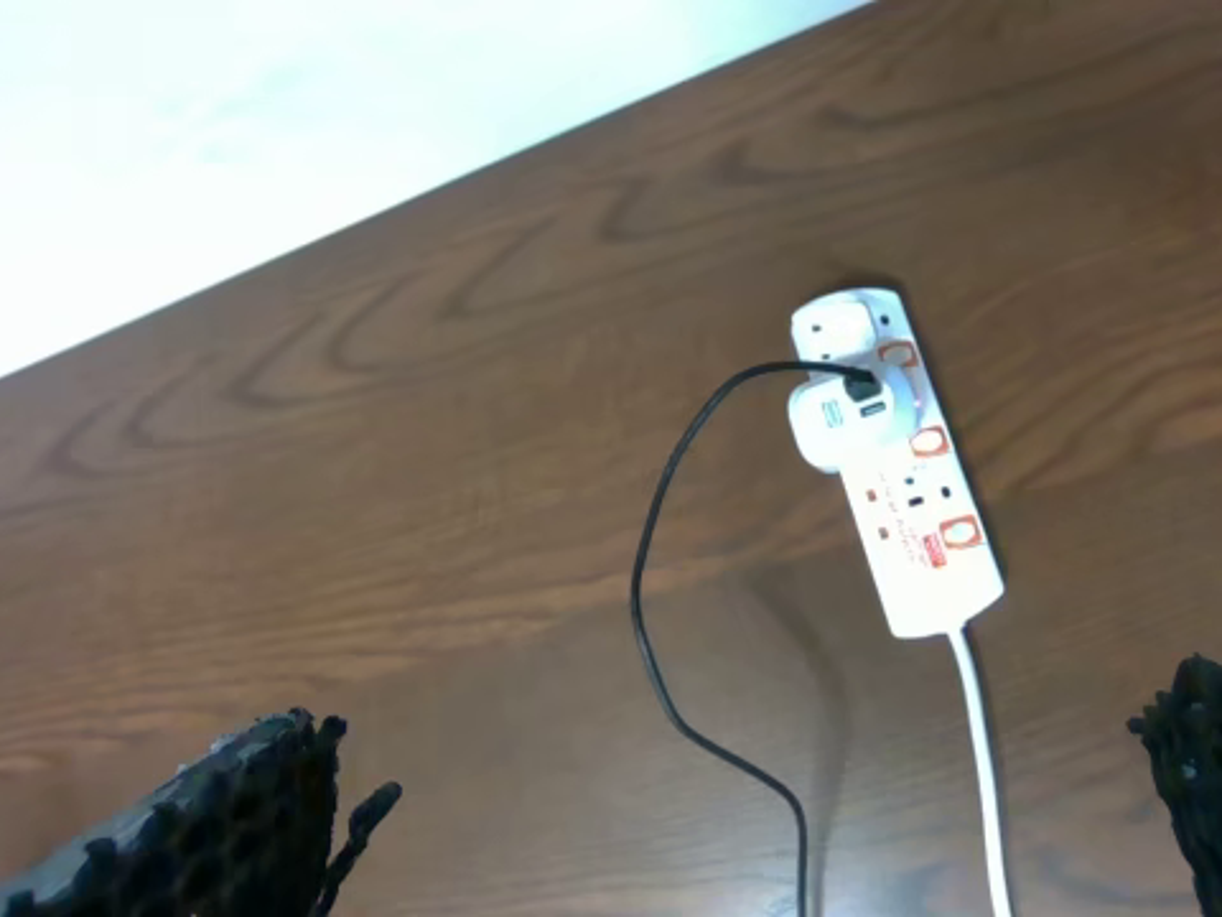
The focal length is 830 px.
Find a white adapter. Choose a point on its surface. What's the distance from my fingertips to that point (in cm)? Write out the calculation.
Where the fingertips would meet: at (713, 758), depth ~ 9.5 cm
White adapter: at (871, 436), depth ~ 45.2 cm
Ahead = object depth - fingertip depth = 45.2 - 9.5 = 35.7 cm
Right of the fingertips ~ 8.6 cm
Down from the fingertips ~ -4.5 cm
Distance = sqrt(ahead**2 + right**2 + down**2) = sqrt(35.7**2 + 8.6**2 + (-4.5)**2) = 37.0 cm
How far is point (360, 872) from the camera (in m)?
0.54
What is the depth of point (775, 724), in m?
0.49
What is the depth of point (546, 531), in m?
0.56
